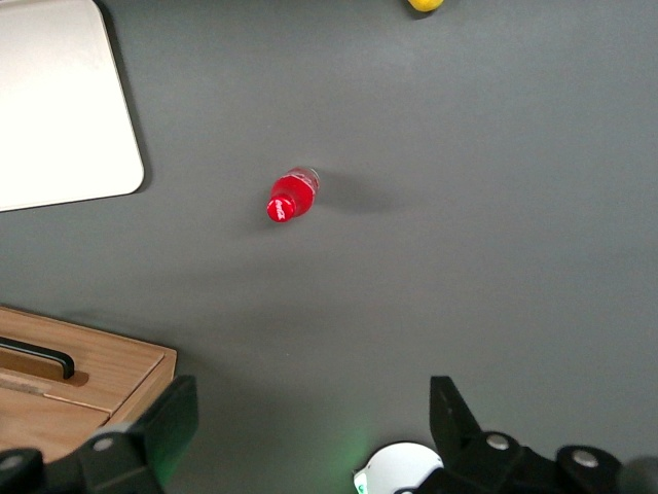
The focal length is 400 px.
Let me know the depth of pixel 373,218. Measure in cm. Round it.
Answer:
60 centimeters.
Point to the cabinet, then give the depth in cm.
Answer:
93,376, 56 centimeters
